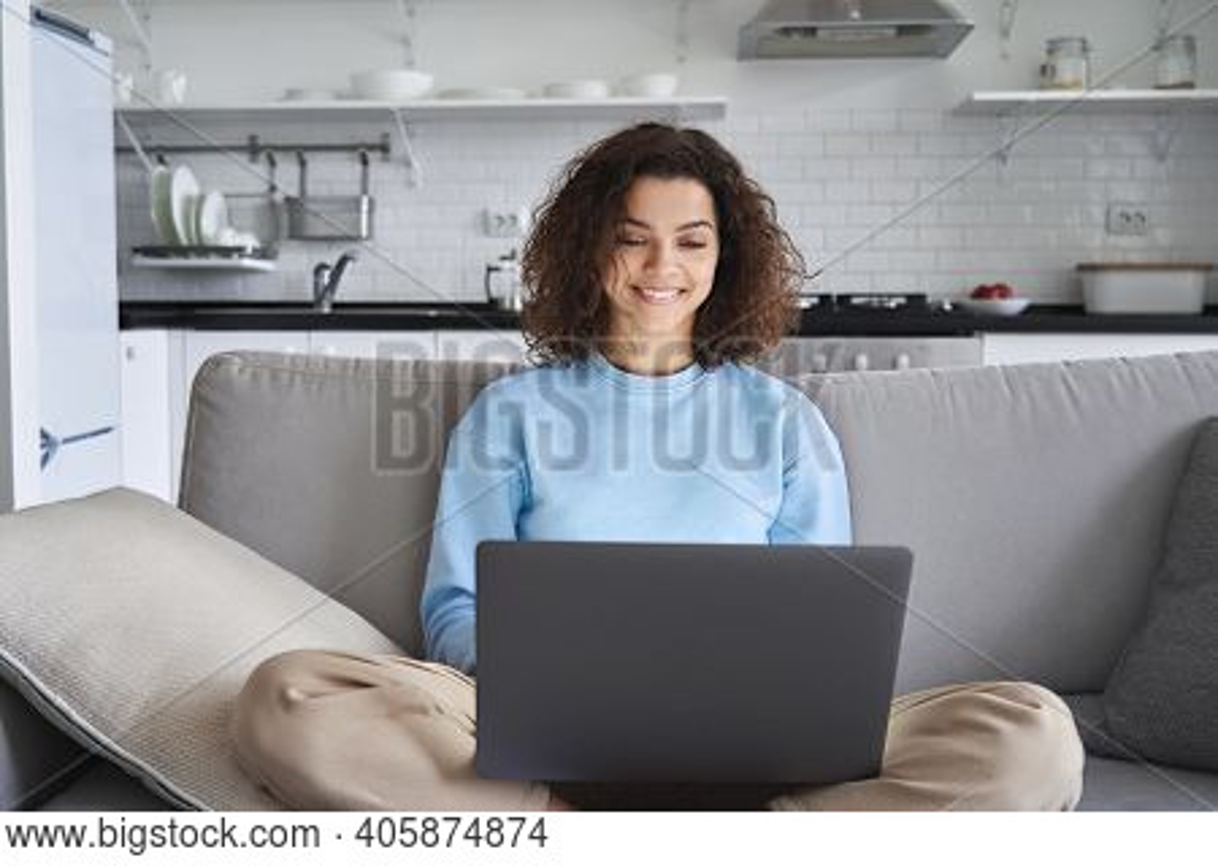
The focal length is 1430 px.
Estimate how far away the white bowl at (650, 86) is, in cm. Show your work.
Opposite edges: (617, 85), (679, 85)
True size ≈ 19.1 cm
Apparent size = 679 - 617 = 62 px
Distance = focal length * true size / apparent size = 1430 * 19.1 / 62 = 440.5 cm
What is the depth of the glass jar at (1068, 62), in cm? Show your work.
Opposite edges: (1065, 35), (1065, 89)
True size ≈ 16.8 cm
Apparent size = 89 - 35 = 54 px
Distance = focal length * true size / apparent size = 1430 * 16.8 / 54 = 444.9 cm
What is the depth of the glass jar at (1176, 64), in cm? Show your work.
Opposite edges: (1177, 33), (1177, 89)
True size ≈ 17.1 cm
Apparent size = 89 - 33 = 56 px
Distance = focal length * true size / apparent size = 1430 * 17.1 / 56 = 436.7 cm
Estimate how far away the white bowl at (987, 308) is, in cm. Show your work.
Opposite edges: (954, 303), (1030, 303)
True size ≈ 22.3 cm
Apparent size = 1030 - 954 = 76 px
Distance = focal length * true size / apparent size = 1430 * 22.3 / 76 = 419.6 cm
